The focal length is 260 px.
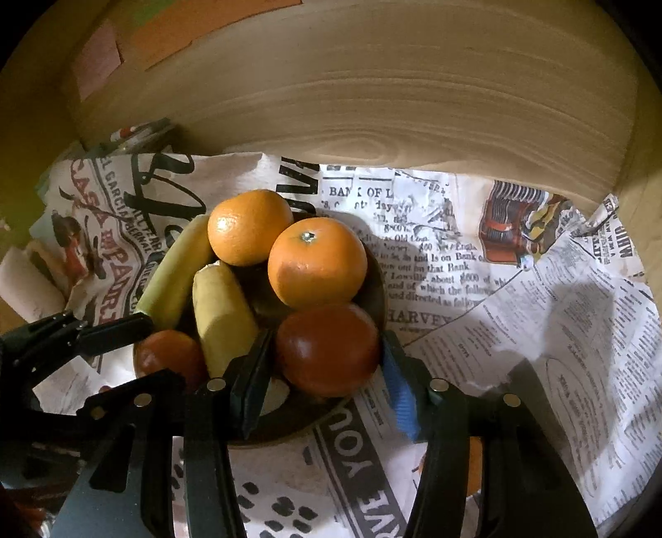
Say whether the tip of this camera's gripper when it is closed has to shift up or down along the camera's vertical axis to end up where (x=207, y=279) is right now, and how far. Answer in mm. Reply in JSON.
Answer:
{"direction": "up", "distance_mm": 33}

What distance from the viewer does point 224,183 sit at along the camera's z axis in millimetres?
223

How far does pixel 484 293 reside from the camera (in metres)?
0.166

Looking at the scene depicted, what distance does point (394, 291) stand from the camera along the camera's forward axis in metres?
0.183

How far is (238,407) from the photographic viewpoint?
6.8 centimetres

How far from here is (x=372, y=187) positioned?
0.235 meters

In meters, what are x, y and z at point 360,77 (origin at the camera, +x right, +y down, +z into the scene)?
(0.031, -0.162, 0.162)

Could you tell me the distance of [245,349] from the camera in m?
0.125

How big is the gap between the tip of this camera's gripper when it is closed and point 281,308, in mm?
58

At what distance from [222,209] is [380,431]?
18.1 centimetres

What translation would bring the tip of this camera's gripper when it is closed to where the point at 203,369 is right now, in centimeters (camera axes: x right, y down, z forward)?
(-7.0, 1.8, 0.0)

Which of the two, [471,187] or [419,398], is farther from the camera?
[471,187]

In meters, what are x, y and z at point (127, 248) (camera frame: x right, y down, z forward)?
(-0.227, -0.031, 0.232)

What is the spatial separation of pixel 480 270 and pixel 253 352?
0.177m

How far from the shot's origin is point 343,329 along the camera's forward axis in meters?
0.107

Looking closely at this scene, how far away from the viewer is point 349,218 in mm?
241

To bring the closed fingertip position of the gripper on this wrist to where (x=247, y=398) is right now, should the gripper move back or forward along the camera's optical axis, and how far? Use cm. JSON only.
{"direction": "back", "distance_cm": 5.8}

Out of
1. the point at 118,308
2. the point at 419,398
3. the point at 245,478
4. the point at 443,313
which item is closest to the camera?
the point at 419,398

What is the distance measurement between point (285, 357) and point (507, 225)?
9.00 inches

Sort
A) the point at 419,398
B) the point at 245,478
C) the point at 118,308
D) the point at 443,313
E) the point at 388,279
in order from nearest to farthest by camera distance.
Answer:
1. the point at 419,398
2. the point at 245,478
3. the point at 443,313
4. the point at 388,279
5. the point at 118,308

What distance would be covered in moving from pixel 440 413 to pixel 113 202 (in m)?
0.299

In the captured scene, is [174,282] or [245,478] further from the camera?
[174,282]

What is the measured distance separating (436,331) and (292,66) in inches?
9.40

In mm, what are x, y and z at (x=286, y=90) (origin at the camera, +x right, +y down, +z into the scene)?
(-33, -167, 187)

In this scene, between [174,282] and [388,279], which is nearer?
[174,282]

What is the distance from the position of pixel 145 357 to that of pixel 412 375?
139mm

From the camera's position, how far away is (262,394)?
87 millimetres
